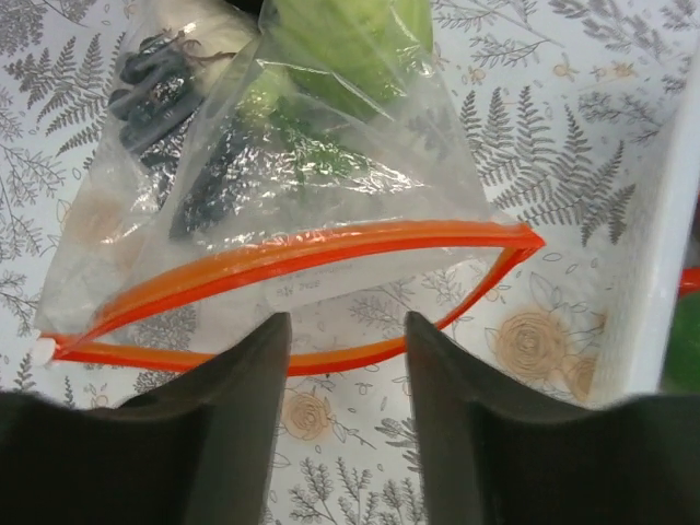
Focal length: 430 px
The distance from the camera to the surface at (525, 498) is 5.6 cm.
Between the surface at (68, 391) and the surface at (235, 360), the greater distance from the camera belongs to the surface at (68, 391).
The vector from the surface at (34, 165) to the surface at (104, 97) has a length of 6.6 cm.
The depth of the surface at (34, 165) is 28.9 cm.
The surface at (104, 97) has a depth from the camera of 29.6 cm.
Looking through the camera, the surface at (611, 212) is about 27.2 cm away.
